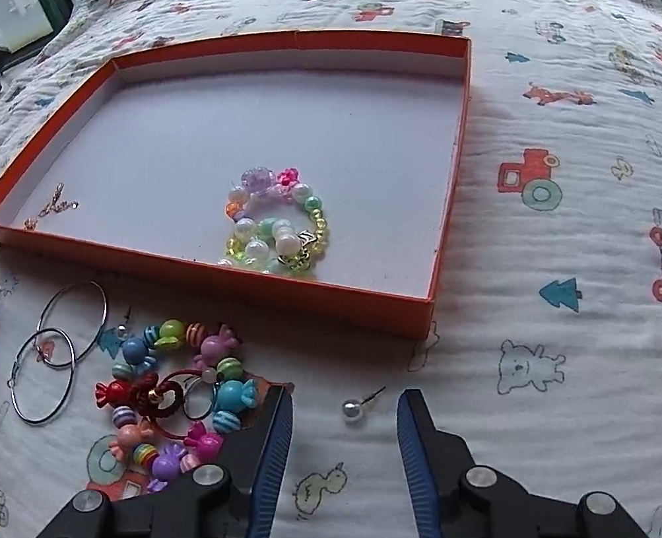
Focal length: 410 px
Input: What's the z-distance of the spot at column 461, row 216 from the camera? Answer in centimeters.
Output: About 17.6 cm
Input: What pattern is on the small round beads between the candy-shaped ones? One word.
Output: Stripes
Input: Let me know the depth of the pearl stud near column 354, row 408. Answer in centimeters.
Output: About 13.2 cm
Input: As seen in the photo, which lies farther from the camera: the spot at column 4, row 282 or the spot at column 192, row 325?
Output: The spot at column 4, row 282
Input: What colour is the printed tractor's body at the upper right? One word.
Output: Red
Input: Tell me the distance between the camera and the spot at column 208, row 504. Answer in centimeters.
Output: About 6.8 cm
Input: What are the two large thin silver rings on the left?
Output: They are a pair of hoop earrings.
